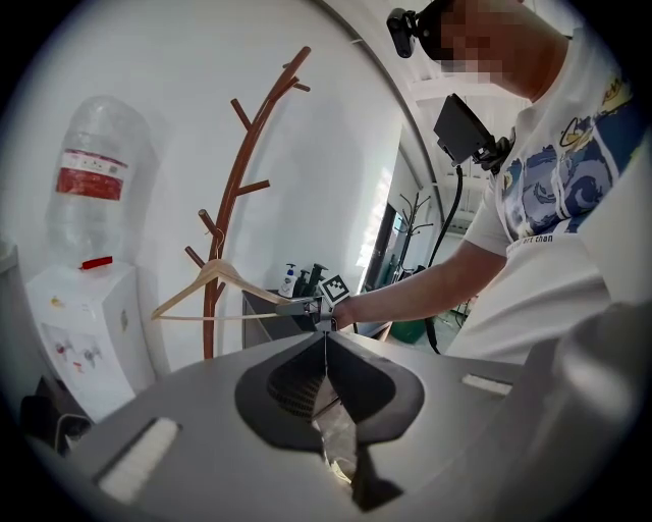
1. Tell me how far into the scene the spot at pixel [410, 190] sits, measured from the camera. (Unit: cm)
Depth: 214.3 centimeters.
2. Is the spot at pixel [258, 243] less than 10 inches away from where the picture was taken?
No.
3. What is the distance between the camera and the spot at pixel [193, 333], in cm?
That's 54.1 centimeters.
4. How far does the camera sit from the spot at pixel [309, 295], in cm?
It's about 88.7 centimeters away.
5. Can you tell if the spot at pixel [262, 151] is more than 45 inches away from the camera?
No.
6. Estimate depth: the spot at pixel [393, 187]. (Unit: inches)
Its depth is about 69.1 inches.
